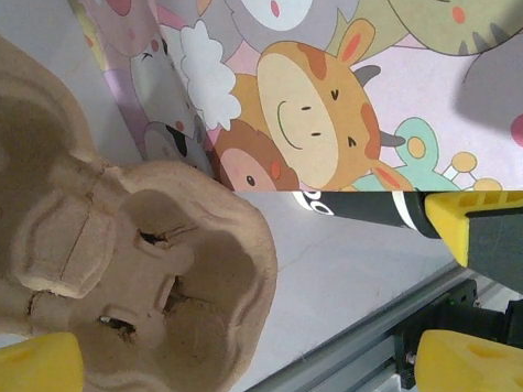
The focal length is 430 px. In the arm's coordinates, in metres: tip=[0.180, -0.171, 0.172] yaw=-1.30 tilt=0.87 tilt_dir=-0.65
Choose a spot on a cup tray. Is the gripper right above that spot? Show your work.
Cup tray: at (54, 248)
Where the gripper would land: (81, 294)
Offset right in the picture ~ -0.010 m
Offset up in the picture ~ 0.018 m
Picture right, in the arm's axes = (cos(yaw), sin(yaw)) = (cos(-1.30), sin(-1.30)) = (0.267, -0.964)
Picture up, in the arm's axes = (-sin(yaw), cos(yaw)) = (0.964, 0.267)
Move = offset right * picture right + offset up * picture up = -0.010 * (0.267, -0.964) + 0.018 * (0.964, 0.267) = (0.015, 0.014) m
Goal = tip + move = (0.180, -0.171) + (0.015, 0.014) = (0.195, -0.157) m
Distance to move = sqrt(0.015**2 + 0.014**2) = 0.021 m
Lined up (within 0.02 m)? 0.021 >= 0.02, so no
